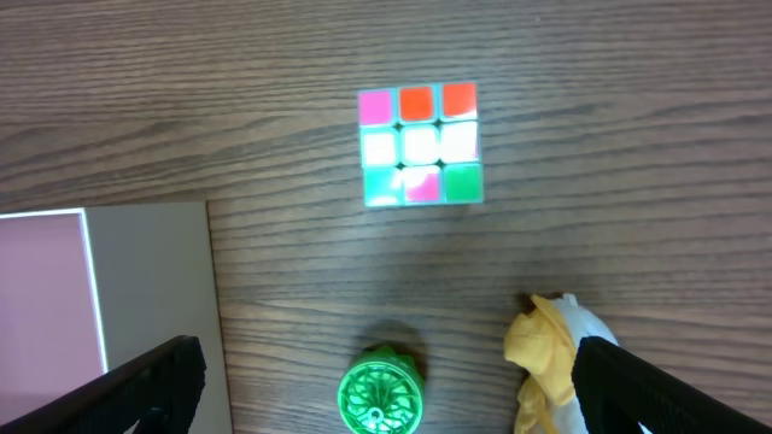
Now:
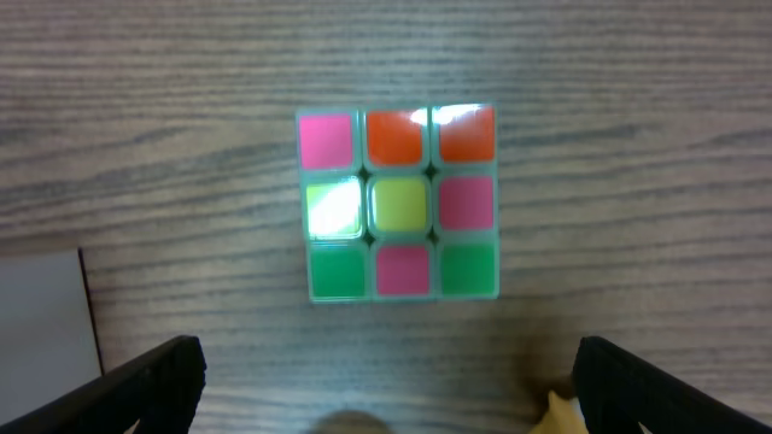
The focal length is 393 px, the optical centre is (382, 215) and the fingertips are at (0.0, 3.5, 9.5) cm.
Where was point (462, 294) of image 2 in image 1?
[460, 200]
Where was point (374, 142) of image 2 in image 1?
[404, 107]
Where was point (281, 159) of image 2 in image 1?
[343, 136]
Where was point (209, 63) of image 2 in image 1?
[296, 73]
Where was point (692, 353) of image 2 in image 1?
[651, 276]
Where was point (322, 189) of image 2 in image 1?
[373, 136]
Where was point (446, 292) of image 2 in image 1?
[449, 198]
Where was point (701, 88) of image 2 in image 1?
[640, 77]
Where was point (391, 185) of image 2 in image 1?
[414, 132]
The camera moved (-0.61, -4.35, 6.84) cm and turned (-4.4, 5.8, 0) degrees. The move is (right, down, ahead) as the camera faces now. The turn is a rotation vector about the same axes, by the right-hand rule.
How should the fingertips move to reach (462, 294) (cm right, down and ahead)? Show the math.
Same point in image 1: (460, 200)
Lens distortion: small
Without the rotation = (460, 200) rotated by (4.4, -5.8, 0) degrees = (420, 170)
Parallax in y = 170 - 294 = -124 px
Pixels from centre = 170 - 215 = -45 px
Depth = (focal length * move down - pixels from centre * move ahead) / parallax = (393 * (-4.35) - (-45) * 6.84) / (-124) = (-1709.55 - (-307.8)) / (-124) = -1401.75 / (-124) = 11.3 cm
Right of the camera = (x - centre x) * depth / focal length = (462 - 382) * 11.3 / 393 = 2.3 cm
Down from the camera = (y - centre y) * depth / focal length = (294 - 215) * 11.3 / 393 = 2.3 cm
Offset = (right, down, depth) - fingertips = (2.3, 2.3, 11.3) - (0.0, 3.5, 9.5) = (2.3, -1.2, 1.8) cm
Between the fingers? no
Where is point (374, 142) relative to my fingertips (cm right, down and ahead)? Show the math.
Same point in image 1: (404, 107)
Lens distortion: small
Without the rotation = (404, 107) rotated by (4.4, -5.8, 0) degrees = (364, 74)
Parallax in y = 74 - 142 = -68 px
Pixels from centre = 74 - 215 = -141 px
Depth = (focal length * move down - pixels from centre * move ahead) / parallax = (393 * (-4.35) - (-141) * 6.84) / (-68) = (-1709.55 - (-964.44)) / (-68) = -745.11 / (-68) = 11.0 cm
Right of the camera = (x - centre x) * depth / focal length = (374 - 382) * 11.0 / 393 = -0.2 cm
Down from the camera = (y - centre y) * depth / focal length = (142 - 215) * 11.0 / 393 = -2.0 cm
Offset = (right, down, depth) - fingertips = (-0.2, -2.0, 11.0) - (0.0, 3.5, 9.5) = (-0.2, -5.5, 1.5) cm
Between the fingers? no
